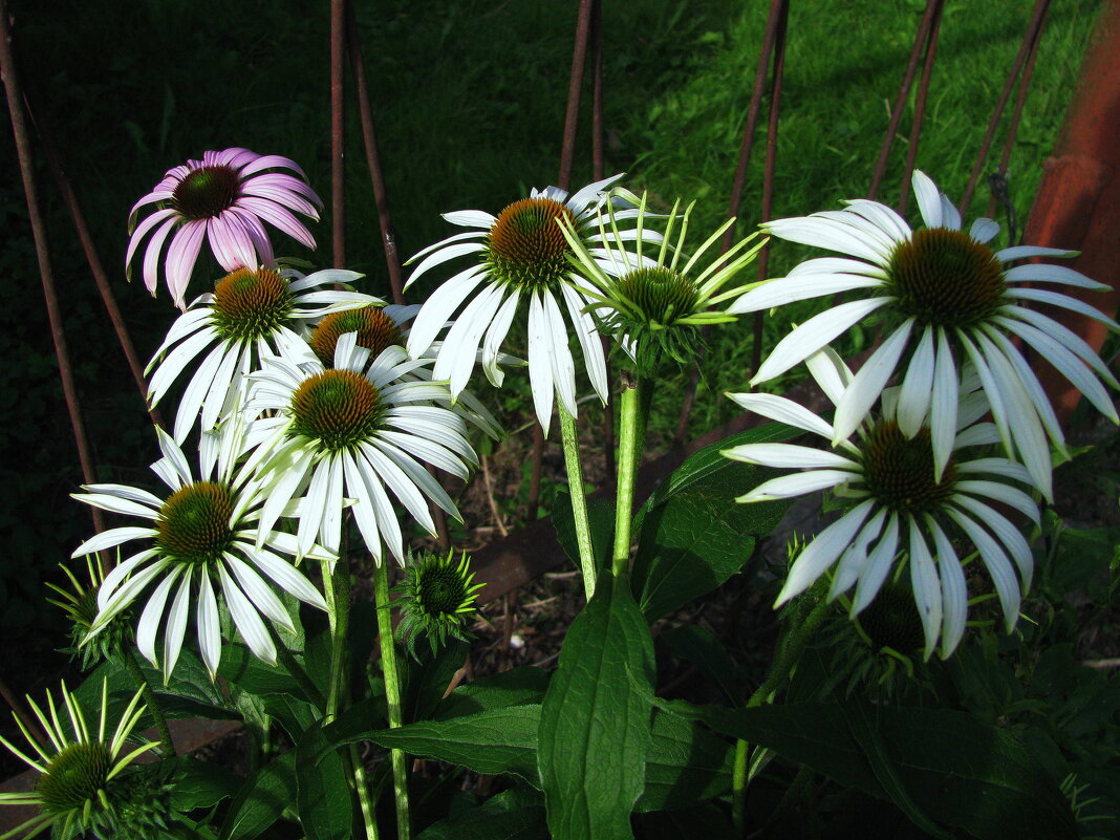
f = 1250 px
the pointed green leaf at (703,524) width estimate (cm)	4
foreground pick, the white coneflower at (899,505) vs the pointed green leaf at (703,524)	white coneflower
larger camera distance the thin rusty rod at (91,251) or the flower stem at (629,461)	thin rusty rod
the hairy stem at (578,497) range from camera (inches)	17
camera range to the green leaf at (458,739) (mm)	429
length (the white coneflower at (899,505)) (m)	0.11
